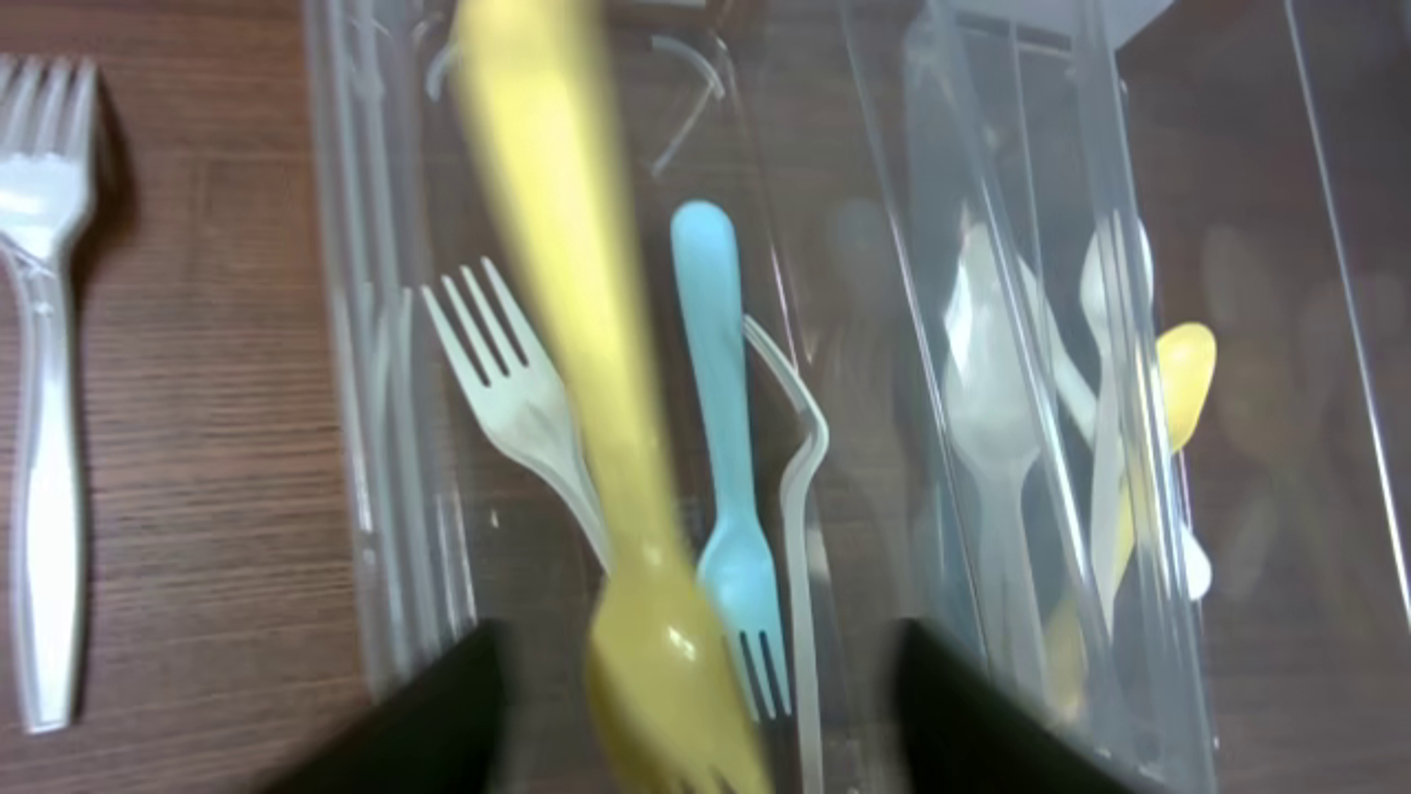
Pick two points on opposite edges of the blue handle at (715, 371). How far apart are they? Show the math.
Physical span ≈ 10.1 cm
Edge pixels: (700, 201), (729, 515)
Span in the image = √((729 - 700)² + (515 - 201)²) = 315 px
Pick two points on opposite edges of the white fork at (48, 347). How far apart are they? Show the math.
Physical span ≈ 17.7 cm
Edge pixels: (48, 65), (48, 731)
Span in the image = 731 - 65 = 666 px
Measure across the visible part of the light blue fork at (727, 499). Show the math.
Physical span ≈ 16.0 cm
Edge pixels: (692, 201), (754, 718)
Span in the image = √((754 - 692)² + (718 - 201)²) = 521 px
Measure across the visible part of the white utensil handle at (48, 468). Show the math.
Physical span ≈ 11.7 cm
Edge pixels: (48, 263), (48, 731)
Span in the image = 731 - 263 = 468 px
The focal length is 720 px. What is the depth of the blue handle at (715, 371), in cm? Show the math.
Distance from the camera = focal length · physical span / span in the image = 720 · 10.1 / 315 = 23.1 cm
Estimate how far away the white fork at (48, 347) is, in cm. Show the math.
Distance from the camera = focal length · physical span / span in the image = 720 · 17.7 / 666 = 19.1 cm
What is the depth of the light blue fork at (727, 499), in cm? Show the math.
Distance from the camera = focal length · physical span / span in the image = 720 · 16.0 / 521 = 22.1 cm
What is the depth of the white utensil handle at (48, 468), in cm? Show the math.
Distance from the camera = focal length · physical span / span in the image = 720 · 11.7 / 468 = 18.0 cm
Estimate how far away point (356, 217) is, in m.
0.214
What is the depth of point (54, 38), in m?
0.202
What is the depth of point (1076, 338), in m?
0.263
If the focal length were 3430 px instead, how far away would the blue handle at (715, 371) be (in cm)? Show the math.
Distance from the camera = focal length · physical span / span in the image = 3430 · 10.1 / 315 = 110.0 cm
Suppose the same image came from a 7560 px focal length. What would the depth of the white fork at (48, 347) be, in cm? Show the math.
Distance from the camera = focal length · physical span / span in the image = 7560 · 17.7 / 666 = 200.9 cm
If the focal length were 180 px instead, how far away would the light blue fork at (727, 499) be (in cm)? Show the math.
Distance from the camera = focal length · physical span / span in the image = 180 · 16.0 / 521 = 5.5 cm
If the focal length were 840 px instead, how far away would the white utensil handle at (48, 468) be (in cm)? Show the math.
Distance from the camera = focal length · physical span / span in the image = 840 · 11.7 / 468 = 21.0 cm
